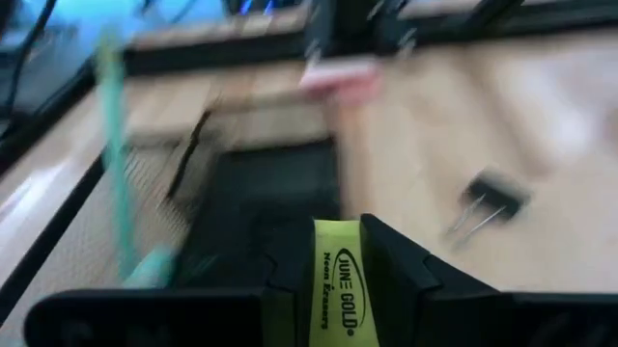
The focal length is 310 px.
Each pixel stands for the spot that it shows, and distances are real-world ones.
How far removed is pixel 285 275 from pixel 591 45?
0.438 meters

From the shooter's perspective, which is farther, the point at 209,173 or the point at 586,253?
the point at 209,173

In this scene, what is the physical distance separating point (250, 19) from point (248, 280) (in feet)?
1.858

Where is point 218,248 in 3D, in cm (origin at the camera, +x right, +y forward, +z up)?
(-6.2, 21.1, -4.8)

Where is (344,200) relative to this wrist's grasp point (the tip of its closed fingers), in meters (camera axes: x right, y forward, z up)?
(0.014, 0.121, 0.002)

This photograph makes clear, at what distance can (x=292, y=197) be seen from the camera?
235mm

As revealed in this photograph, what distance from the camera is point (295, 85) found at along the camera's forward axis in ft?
1.170

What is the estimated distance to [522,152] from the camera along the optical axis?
238 millimetres

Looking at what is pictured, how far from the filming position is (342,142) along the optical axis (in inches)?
10.88

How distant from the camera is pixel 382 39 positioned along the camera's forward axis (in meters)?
0.365

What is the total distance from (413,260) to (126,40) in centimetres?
63.5

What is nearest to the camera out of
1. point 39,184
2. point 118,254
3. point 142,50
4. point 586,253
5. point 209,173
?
point 586,253

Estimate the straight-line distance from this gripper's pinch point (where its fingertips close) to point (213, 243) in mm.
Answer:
132

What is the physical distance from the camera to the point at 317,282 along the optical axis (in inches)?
3.42

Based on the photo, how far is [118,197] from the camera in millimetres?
137

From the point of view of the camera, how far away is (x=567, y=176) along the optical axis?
0.217 m

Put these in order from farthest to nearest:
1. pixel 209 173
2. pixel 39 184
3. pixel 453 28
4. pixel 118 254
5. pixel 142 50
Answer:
pixel 142 50, pixel 453 28, pixel 39 184, pixel 209 173, pixel 118 254

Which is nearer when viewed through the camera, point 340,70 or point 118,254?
point 118,254

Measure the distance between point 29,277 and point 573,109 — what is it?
0.448 meters

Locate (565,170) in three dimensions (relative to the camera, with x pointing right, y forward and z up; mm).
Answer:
(182, 221, 5)

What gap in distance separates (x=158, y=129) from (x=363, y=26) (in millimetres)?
257

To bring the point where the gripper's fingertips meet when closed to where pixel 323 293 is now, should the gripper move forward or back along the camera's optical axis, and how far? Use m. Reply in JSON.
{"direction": "back", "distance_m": 0.024}

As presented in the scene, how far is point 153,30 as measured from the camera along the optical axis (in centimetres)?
56.3

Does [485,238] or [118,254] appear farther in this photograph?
[118,254]

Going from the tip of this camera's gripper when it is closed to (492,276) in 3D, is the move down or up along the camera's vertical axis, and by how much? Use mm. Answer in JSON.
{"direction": "down", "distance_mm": 38}

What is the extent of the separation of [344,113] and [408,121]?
62mm

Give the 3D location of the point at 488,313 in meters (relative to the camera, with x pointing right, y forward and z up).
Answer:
(0.022, 0.039, -0.017)
